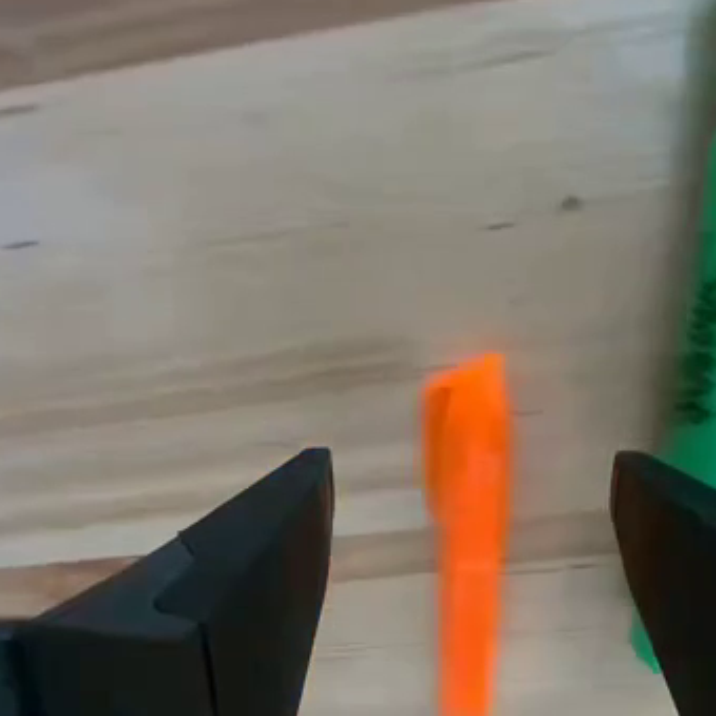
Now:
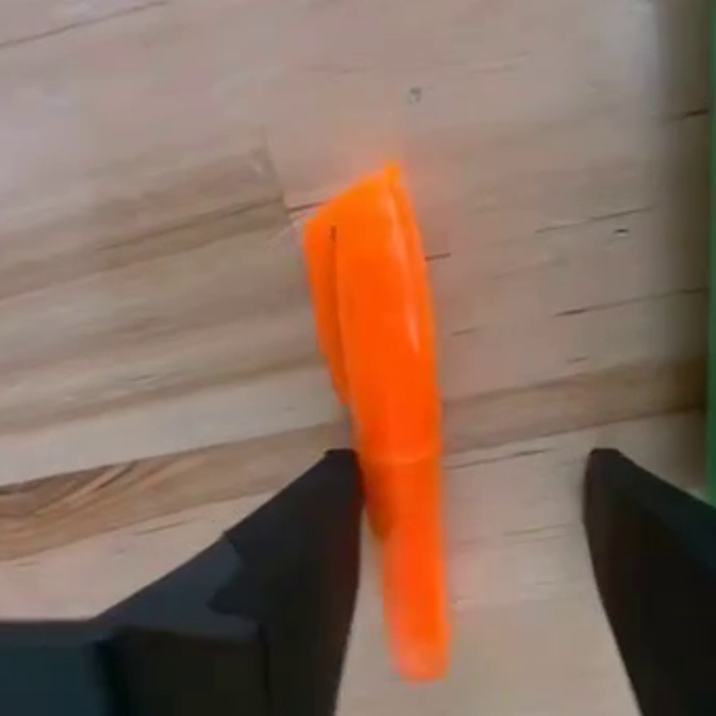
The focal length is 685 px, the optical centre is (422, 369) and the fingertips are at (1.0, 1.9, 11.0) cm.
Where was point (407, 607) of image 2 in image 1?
[458, 677]
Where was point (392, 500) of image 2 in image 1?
[460, 589]
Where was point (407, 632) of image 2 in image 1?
[456, 700]
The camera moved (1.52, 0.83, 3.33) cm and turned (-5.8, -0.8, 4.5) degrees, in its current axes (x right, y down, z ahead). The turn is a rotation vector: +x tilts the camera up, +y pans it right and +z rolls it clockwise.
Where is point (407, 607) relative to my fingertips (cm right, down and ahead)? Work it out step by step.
Match in image 1: (458, 677)
Lens distortion: small
Corrected for the turn = (458, 677) rotated by (5.8, 0.8, -4.5) degrees = (487, 593)
Disparity in x = 487 - 407 = 80 px
Pixels from centre = 487 - 422 = 65 px
Depth = (focal length · move right - pixels from centre · move ahead) / disparity = (685 · 1.52 - 65 · 3.33) / 80 = (1041.2 - 216.45) / 80 = 824.75 / 80 = 10.3 cm
Right of the camera = (x - centre x) · depth / focal length = (407 - 422) · 10.3 / 685 = -0.2 cm
Down from the camera = (y - centre y) · depth / focal length = (607 - 369) · 10.3 / 685 = 3.6 cm
Offset = (right, down, depth) - fingertips = (-0.2, 3.6, 10.3) - (1.0, 1.9, 11.0) = (-1.2, 1.7, -0.7) cm
If I closed now, would that point be between the fingertips? maybe
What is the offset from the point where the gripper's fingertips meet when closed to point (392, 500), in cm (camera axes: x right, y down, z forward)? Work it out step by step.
Match in image 1: (460, 589)
Lens distortion: small
Corrected for the turn = (460, 589) rotated by (5.8, 0.8, -4.5) degrees = (483, 511)
Disparity in x = 483 - 392 = 91 px
Pixels from centre = 483 - 422 = 61 px
Depth = (focal length · move right - pixels from centre · move ahead) / disparity = (685 · 1.52 - 61 · 3.33) / 91 = (1041.2 - 203.13) / 91 = 838.07 / 91 = 9.2 cm
Right of the camera = (x - centre x) · depth / focal length = (392 - 422) · 9.2 / 685 = -0.4 cm
Down from the camera = (y - centre y) · depth / focal length = (500 - 369) · 9.2 / 685 = 1.8 cm
Offset = (right, down, depth) - fingertips = (-0.4, 1.8, 9.2) - (1.0, 1.9, 11.0) = (-1.4, -0.1, -1.8) cm
If I closed now, would that point be between the fingertips? yes
